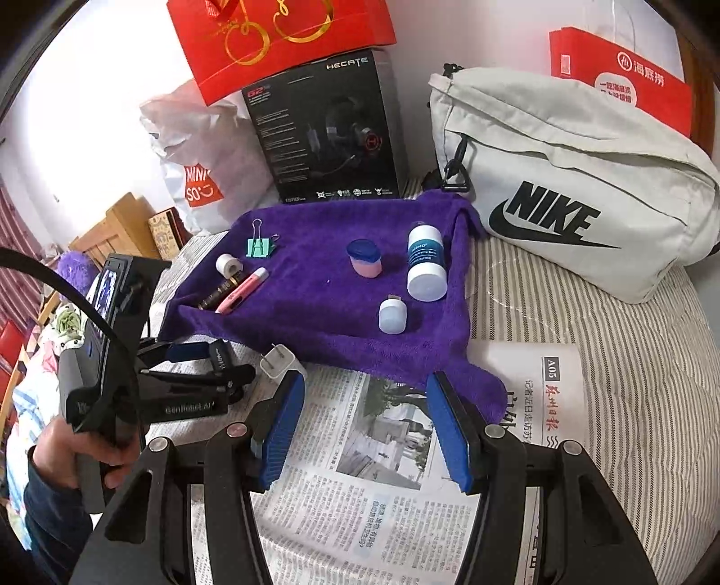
**For this image, determine the depth of the newspaper located at 383,485. Use centimetres. Round it.**
16cm, roughly.

**What margin of depth does the point at 216,327 have over the point at 538,354? Use centimetres. Round it.**
Roughly 7cm farther from the camera.

**How big is the depth gap between the point at 253,269 and the point at 354,472? Use centimetres. Round it.**
The point at 253,269 sits 18cm further back.

**Please tell me whether the grey Nike bag located at 567,198 or the black headset box located at 324,131 is farther from the camera.**
The black headset box, I'd say.

**between the point at 165,282 and the point at 256,382 which is further from camera**
The point at 165,282 is the more distant one.

**What depth would a depth sensor at the camera report for the point at 195,388? Use centimetres. Round it.**
Close to 17cm.

